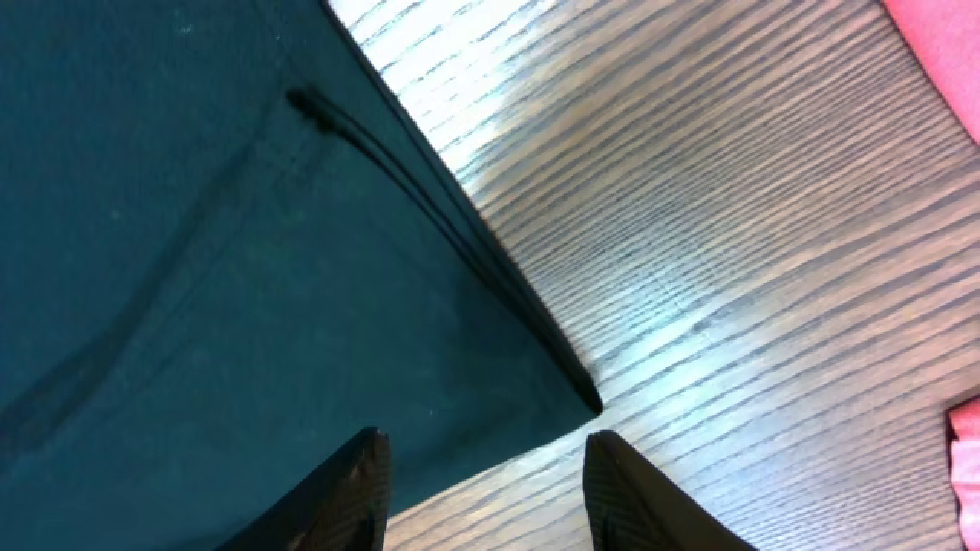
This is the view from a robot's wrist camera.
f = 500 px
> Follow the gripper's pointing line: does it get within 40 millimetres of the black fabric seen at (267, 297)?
No
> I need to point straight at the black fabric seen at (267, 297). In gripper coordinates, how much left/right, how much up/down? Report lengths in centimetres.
Left: 8.9 centimetres / down: 2.1 centimetres
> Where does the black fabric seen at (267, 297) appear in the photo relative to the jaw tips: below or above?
Above
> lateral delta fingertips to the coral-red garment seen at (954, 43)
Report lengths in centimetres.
Right: 13.7 centimetres
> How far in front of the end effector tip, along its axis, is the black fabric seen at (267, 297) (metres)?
0.105 metres
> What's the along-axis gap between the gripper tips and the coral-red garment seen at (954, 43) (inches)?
3.5 inches
